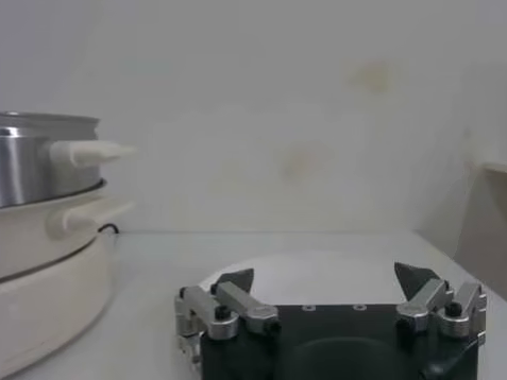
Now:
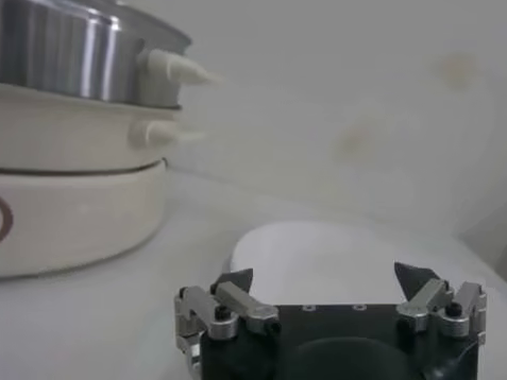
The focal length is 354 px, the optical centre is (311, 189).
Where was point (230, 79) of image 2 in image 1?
[163, 133]
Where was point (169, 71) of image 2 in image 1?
[73, 160]
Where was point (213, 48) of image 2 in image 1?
[139, 107]
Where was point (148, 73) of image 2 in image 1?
[54, 167]
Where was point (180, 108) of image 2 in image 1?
[103, 184]
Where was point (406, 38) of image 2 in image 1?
[321, 60]
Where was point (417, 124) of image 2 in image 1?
[350, 136]
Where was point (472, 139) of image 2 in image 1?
[404, 138]
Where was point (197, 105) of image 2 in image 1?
[136, 165]
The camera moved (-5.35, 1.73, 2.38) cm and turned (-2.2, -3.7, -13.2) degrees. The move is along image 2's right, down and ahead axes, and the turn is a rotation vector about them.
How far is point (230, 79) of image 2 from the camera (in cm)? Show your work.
Match in image 1: (163, 133)
Lens distortion: small
With the camera's turn undone = (163, 133) rotated by (2.2, 3.7, 13.2) degrees = (206, 91)
Parallax in x = 206 - 230 = -24 px
Pixels from centre = 206 - 311 = -105 px
Depth = (focal length * move right - pixels from centre * move ahead) / parallax = (354 * (-5.35) - (-105) * 2.38) / (-24) = (-1893.9 - (-249.9)) / (-24) = -1644 / (-24) = 68.5 cm
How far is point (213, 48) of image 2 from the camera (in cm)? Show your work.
Match in image 1: (139, 107)
Lens distortion: small
With the camera's turn undone = (139, 107) rotated by (2.2, 3.7, 13.2) degrees = (189, 61)
Parallax in x = 189 - 213 = -24 px
Pixels from centre = 189 - 311 = -122 px
Depth = (focal length * move right - pixels from centre * move ahead) / parallax = (354 * (-5.35) - (-122) * 2.38) / (-24) = (-1893.9 - (-290.36)) / (-24) = -1603.54 / (-24) = 66.8 cm
